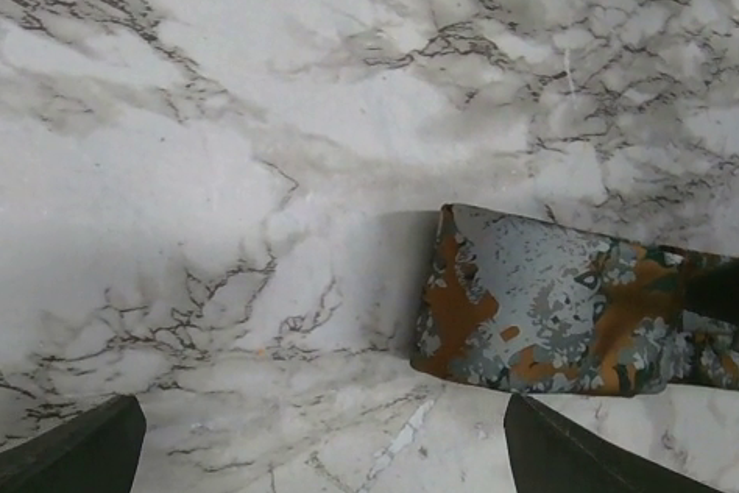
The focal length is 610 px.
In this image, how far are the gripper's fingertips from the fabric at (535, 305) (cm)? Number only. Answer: 9.7
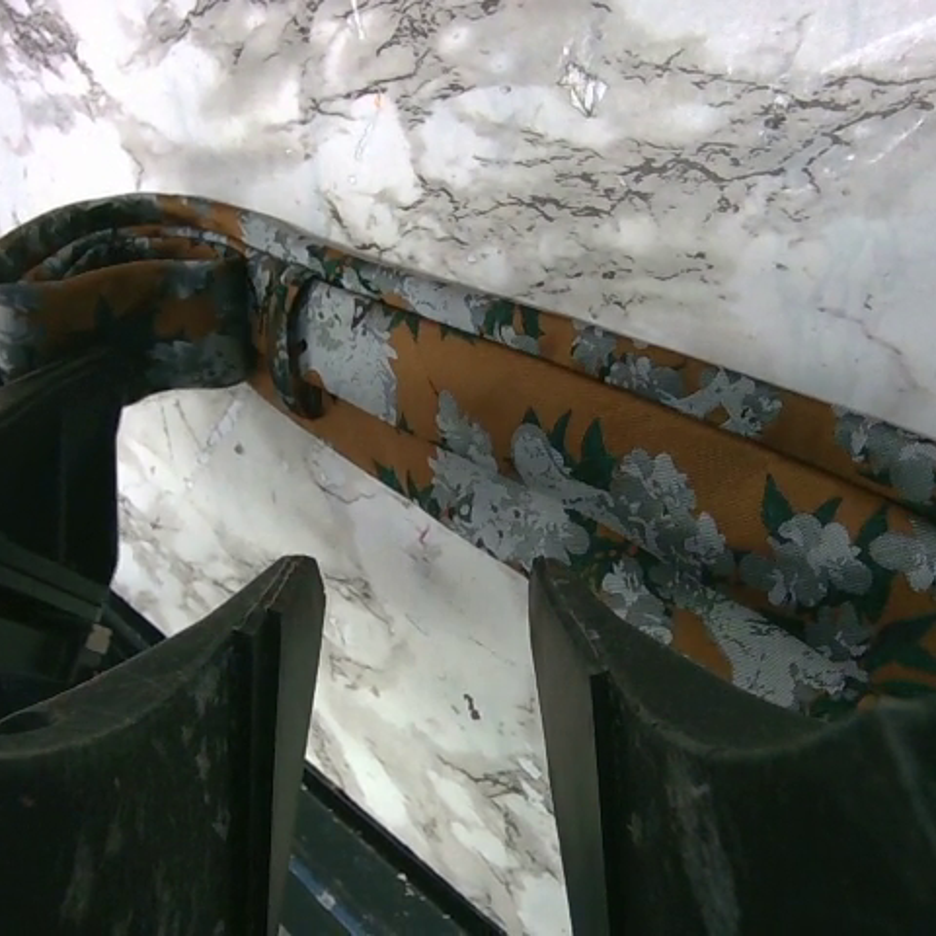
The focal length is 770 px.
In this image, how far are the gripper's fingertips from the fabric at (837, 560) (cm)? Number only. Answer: 7.7
